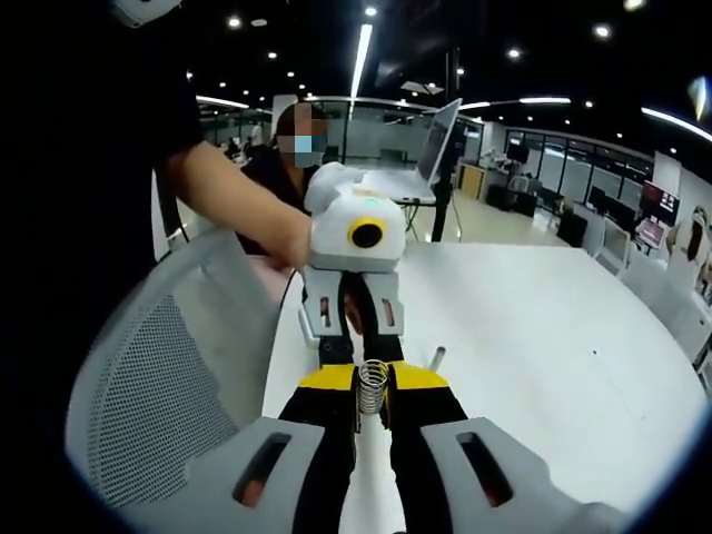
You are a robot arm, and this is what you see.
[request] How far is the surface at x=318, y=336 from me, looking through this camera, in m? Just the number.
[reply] 0.161
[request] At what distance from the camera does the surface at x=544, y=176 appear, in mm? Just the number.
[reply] 4071
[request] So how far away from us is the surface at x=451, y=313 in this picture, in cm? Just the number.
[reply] 40.2
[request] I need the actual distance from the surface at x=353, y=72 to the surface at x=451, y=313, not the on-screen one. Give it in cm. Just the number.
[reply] 536.9
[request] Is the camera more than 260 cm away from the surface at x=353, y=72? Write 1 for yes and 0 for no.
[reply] 1
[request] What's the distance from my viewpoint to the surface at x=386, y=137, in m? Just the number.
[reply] 4.741
